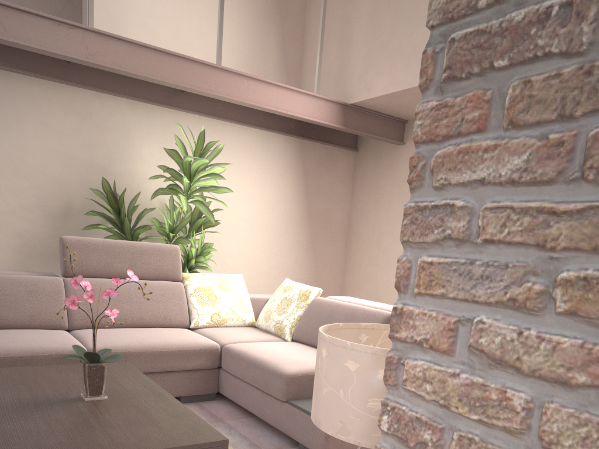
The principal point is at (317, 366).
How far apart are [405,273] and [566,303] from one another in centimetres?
27

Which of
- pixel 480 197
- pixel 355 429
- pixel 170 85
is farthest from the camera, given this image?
pixel 170 85

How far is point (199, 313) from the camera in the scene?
373 cm

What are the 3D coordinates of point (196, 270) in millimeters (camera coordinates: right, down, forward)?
(-1011, -803, 4445)

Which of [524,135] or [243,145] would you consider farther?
[243,145]

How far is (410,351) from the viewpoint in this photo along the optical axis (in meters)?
0.84

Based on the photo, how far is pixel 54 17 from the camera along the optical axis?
10.5ft

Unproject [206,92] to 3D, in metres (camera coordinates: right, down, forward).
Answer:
(-0.79, -1.96, 3.81)

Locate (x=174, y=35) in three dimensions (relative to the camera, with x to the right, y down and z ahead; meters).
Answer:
(-1.18, -2.72, 4.37)

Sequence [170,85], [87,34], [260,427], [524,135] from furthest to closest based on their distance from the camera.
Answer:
[170,85] → [87,34] → [260,427] → [524,135]

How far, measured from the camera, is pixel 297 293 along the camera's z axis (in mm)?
3729

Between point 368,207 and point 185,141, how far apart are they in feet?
6.20

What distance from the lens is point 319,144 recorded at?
5.26 meters

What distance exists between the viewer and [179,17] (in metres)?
4.36

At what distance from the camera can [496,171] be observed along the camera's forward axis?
69 centimetres

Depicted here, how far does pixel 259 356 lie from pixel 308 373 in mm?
371

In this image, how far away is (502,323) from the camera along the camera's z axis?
696mm

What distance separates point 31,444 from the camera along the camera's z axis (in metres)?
1.62

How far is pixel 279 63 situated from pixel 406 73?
1541mm

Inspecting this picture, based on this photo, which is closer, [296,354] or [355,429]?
[355,429]

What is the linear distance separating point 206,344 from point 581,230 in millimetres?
2868

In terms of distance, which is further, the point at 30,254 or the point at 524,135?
the point at 30,254

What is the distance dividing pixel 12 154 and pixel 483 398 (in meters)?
4.26
